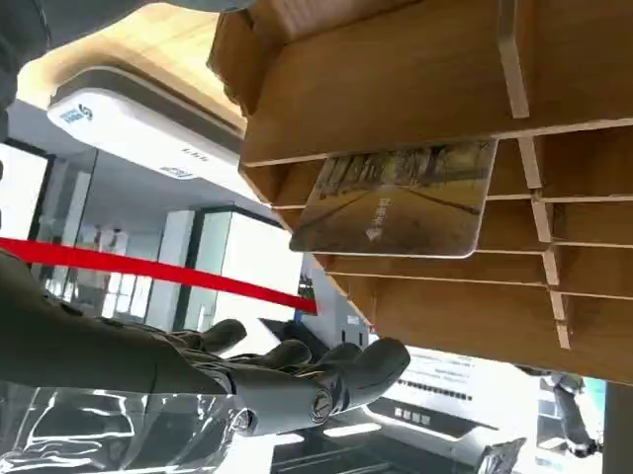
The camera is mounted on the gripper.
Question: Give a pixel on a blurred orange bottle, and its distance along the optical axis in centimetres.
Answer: I don't see any blurred orange bottle in this image.

